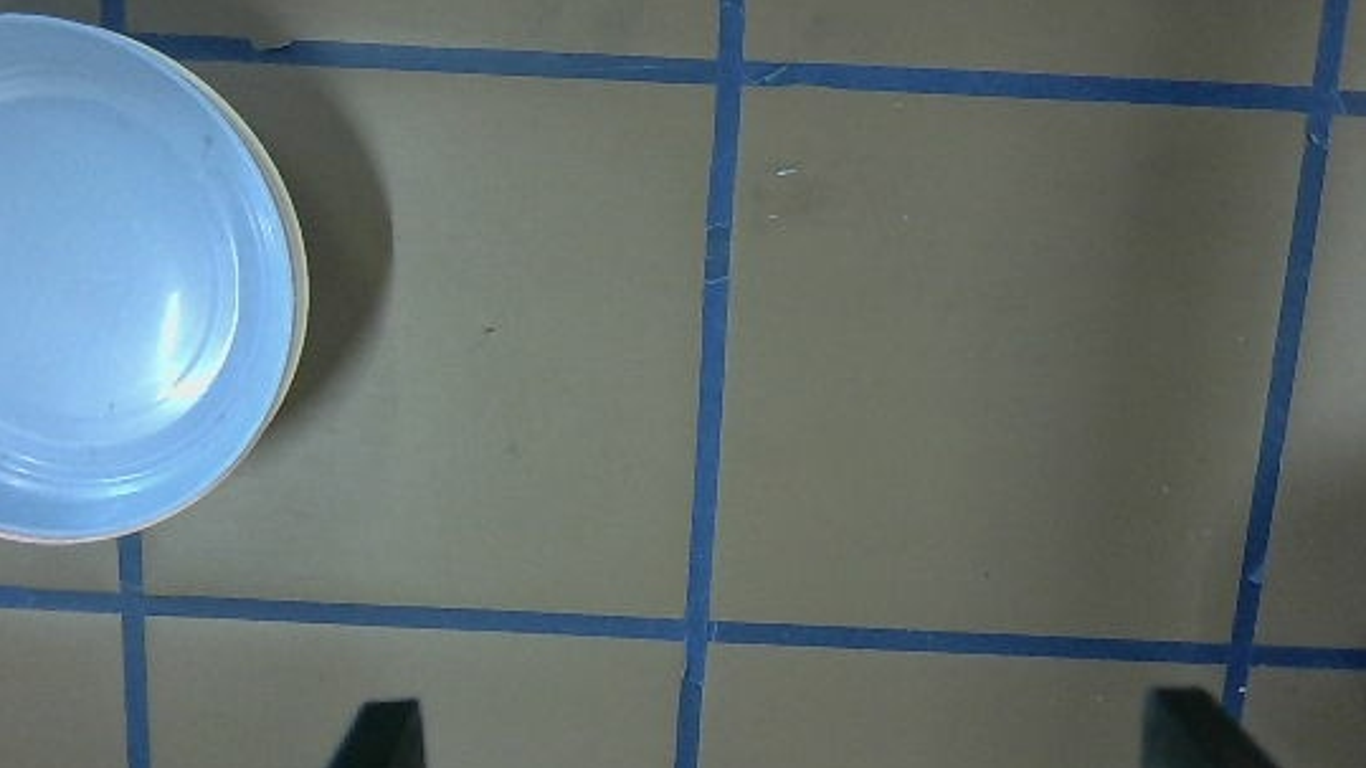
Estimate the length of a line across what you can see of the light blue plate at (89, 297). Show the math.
Actual span ≈ 19.7 cm
Edges: (89, 29), (89, 538)
Span in the image = 538 − 29 = 509 px
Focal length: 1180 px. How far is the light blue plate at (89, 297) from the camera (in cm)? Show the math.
Depth = focal length × actual span ÷ span in the image = 1180 × 19.7 ÷ 509 = 45.7 cm
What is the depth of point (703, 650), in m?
0.517
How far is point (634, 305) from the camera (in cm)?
48.8
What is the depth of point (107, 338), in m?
0.483
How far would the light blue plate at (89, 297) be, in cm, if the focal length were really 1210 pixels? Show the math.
Depth = focal length × actual span ÷ span in the image = 1210 × 19.7 ÷ 509 = 46.8 cm
